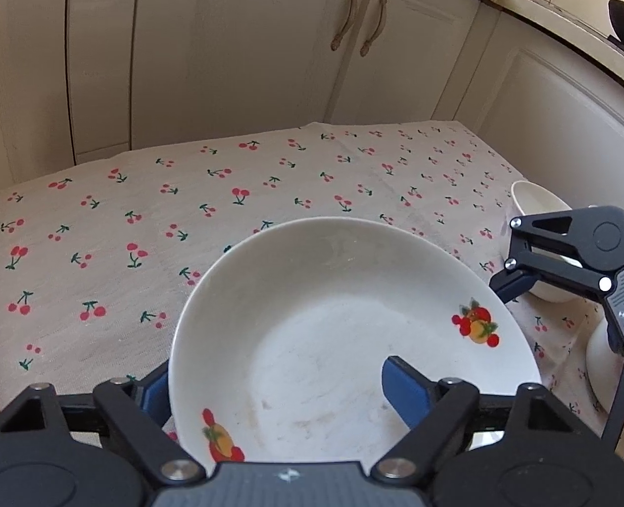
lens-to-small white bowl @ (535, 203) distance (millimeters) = 288
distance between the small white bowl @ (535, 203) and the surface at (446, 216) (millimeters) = 90
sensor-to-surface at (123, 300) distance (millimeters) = 165
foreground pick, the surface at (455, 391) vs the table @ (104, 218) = surface at (455, 391)
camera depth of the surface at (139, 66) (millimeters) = 399
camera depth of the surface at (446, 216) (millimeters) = 300
